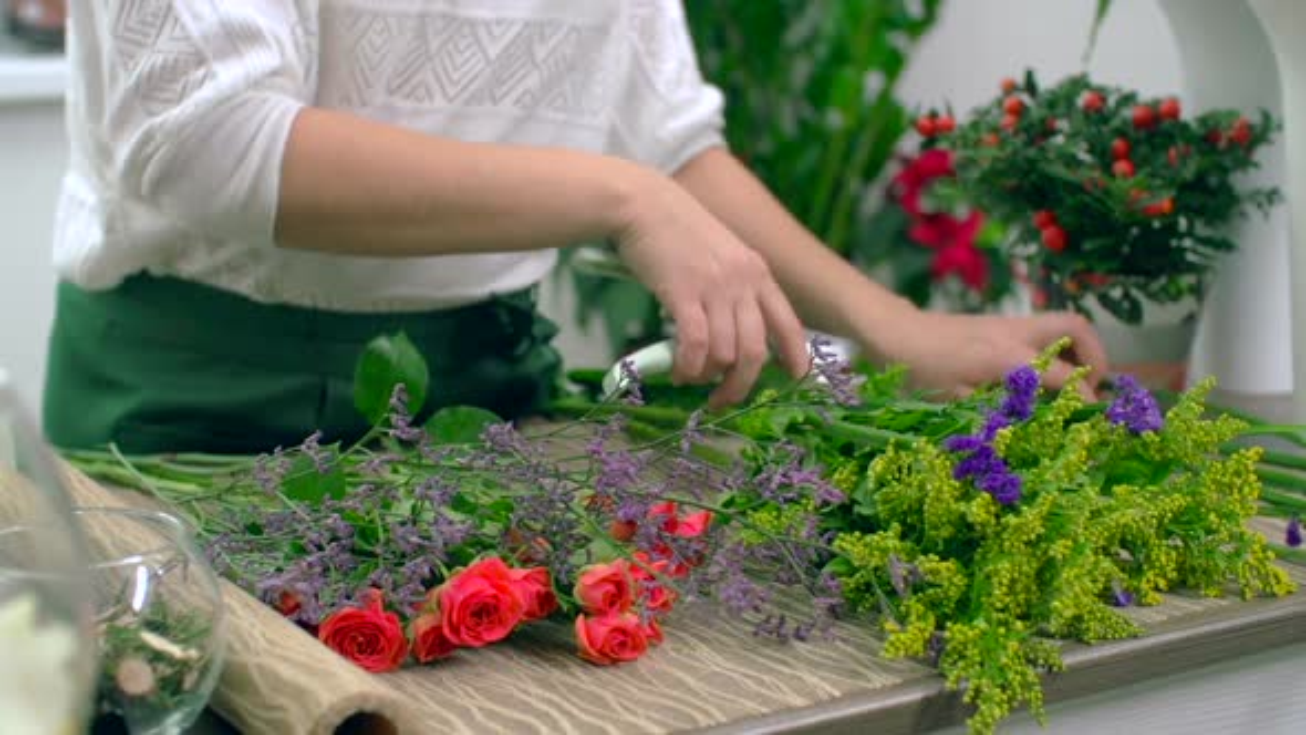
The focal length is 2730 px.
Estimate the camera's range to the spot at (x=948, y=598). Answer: 1.43 m
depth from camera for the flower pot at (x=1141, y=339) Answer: 1.96 m
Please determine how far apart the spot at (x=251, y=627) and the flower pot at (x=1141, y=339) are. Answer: 0.81 m
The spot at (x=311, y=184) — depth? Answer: 1.66 m
